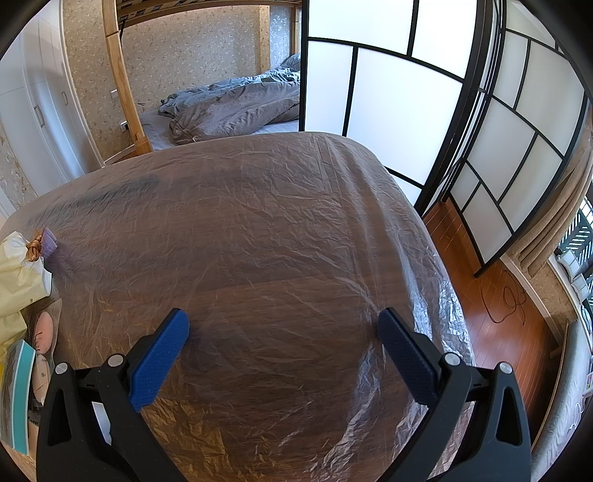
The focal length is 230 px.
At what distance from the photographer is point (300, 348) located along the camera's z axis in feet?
0.345

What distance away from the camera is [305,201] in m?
0.163

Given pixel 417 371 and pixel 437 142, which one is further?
pixel 437 142

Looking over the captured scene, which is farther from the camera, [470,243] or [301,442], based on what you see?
[470,243]

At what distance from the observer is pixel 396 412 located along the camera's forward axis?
0.082 meters

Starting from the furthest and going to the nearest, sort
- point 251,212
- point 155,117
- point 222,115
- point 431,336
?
point 155,117 > point 222,115 > point 251,212 > point 431,336

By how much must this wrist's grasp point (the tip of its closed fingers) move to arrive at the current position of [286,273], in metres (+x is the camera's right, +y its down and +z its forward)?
(-0.001, -0.023, 0.000)

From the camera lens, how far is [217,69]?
6.035 feet

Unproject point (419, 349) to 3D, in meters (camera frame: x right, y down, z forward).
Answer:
(0.052, 0.039, 0.072)

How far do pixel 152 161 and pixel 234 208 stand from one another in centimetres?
13.9

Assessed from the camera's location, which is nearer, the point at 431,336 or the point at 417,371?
the point at 417,371

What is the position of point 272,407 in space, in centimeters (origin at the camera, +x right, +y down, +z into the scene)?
(-0.6, 7.3, 8.8)

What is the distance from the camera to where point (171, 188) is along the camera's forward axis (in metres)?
0.176

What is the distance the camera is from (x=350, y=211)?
6.20 inches

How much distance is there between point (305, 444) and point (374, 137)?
3.456 feet

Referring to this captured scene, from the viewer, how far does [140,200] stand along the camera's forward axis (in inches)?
6.66

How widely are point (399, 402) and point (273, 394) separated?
2.51 inches

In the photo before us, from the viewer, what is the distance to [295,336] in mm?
109

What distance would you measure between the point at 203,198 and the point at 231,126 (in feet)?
3.398

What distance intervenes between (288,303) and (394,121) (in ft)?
3.117

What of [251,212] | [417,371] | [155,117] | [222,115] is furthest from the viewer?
[155,117]

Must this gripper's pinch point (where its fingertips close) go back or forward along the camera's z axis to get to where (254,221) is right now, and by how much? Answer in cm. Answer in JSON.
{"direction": "forward", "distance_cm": 2.3}

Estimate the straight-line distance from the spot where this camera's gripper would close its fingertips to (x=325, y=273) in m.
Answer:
0.032

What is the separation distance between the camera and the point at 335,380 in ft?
0.313

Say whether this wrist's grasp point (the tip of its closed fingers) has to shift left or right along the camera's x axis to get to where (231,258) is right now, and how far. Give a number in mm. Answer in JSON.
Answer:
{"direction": "left", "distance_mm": 34}

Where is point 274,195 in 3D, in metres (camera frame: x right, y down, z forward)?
(-0.009, -0.041, 0.167)

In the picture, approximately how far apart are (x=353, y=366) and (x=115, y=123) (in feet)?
8.557
